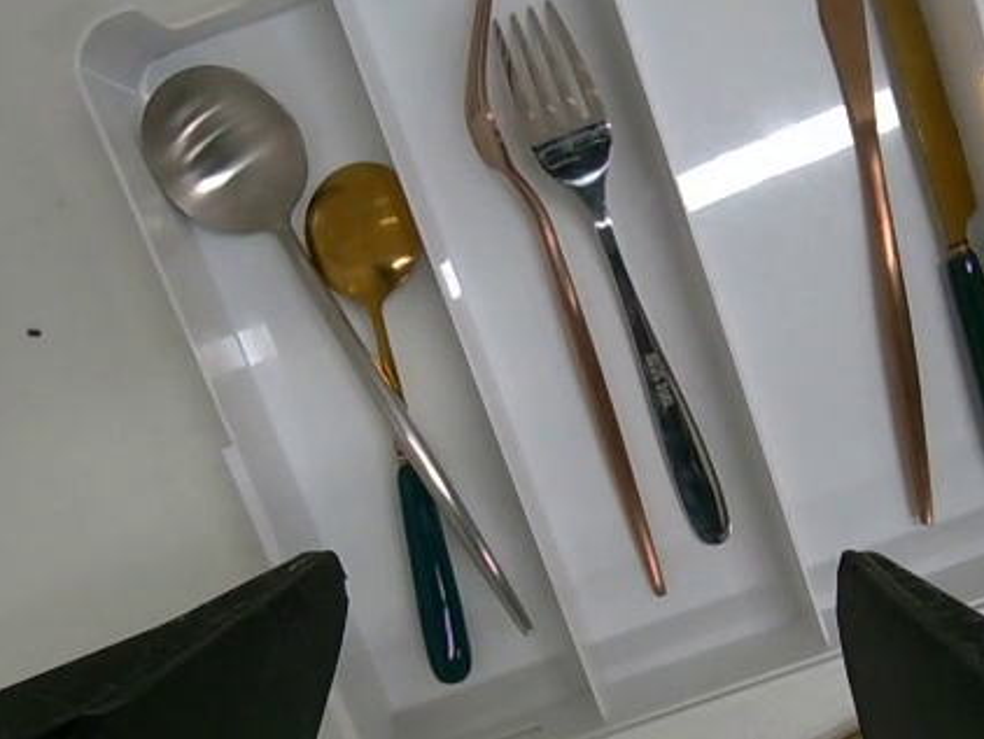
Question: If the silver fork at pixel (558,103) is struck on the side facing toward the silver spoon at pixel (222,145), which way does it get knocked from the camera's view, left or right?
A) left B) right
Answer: B

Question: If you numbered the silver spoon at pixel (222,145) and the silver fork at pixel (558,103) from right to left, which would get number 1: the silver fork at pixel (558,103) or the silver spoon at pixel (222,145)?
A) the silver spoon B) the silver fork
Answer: B

